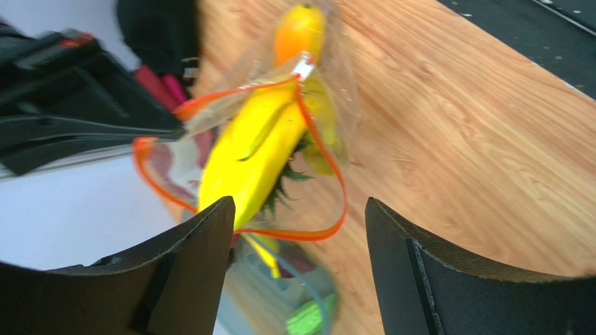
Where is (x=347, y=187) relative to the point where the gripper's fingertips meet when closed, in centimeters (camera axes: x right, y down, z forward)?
(6.6, 0.6, 28.3)

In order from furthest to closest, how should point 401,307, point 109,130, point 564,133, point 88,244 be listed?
point 88,244 → point 564,133 → point 109,130 → point 401,307

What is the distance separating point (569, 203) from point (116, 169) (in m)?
0.938

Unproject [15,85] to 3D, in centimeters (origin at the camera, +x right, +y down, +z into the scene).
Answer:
(-18.3, -5.4, 19.1)

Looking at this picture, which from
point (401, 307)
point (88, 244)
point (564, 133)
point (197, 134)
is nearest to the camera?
point (401, 307)

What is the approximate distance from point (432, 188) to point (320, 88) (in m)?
0.195

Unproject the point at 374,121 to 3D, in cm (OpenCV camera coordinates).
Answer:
(9.1, -6.2, 38.3)

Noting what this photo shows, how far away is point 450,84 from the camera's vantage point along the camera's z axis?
32.0cm

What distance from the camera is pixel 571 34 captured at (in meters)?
0.258

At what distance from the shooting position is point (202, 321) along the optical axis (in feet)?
0.334

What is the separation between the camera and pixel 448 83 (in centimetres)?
32.0

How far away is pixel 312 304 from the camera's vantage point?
1.631 feet

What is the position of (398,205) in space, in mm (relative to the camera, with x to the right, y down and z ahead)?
(125, 45, 390)

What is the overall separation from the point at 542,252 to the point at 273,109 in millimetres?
305

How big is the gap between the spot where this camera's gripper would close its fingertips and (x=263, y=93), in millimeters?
124

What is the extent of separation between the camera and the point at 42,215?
669 millimetres

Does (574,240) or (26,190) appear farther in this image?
(26,190)

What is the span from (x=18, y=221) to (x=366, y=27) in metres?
0.792

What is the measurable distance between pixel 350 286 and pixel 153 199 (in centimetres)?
59.8

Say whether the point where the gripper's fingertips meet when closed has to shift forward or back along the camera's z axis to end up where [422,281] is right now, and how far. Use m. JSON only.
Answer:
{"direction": "back", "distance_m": 0.069}

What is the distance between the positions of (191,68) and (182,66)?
1.6 centimetres

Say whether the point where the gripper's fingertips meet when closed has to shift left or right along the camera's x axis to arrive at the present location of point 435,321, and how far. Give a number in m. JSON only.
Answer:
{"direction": "right", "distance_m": 0.033}

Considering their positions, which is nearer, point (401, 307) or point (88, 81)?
point (401, 307)

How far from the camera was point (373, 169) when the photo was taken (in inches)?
15.73

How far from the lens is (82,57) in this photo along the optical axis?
8.33 inches

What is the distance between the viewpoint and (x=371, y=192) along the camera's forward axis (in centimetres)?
41.0
